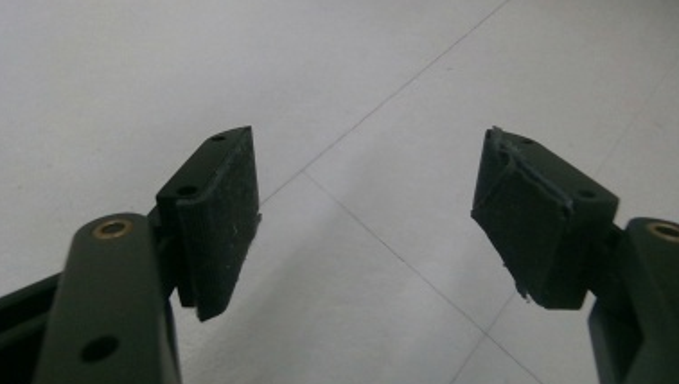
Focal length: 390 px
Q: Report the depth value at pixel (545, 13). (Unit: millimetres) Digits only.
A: 224
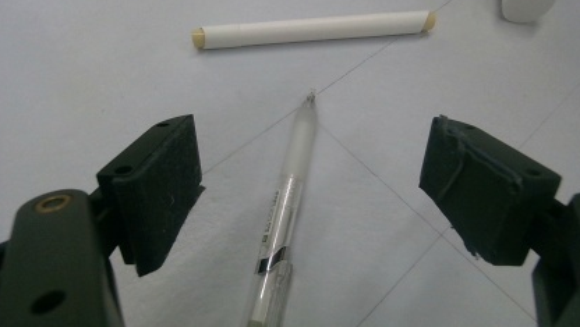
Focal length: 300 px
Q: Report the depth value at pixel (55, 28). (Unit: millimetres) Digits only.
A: 195
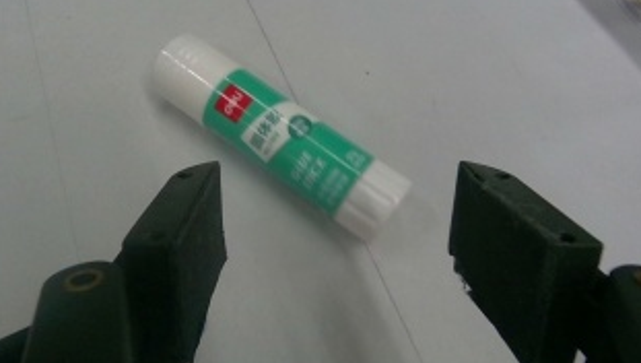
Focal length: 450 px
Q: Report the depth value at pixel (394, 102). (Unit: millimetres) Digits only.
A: 184
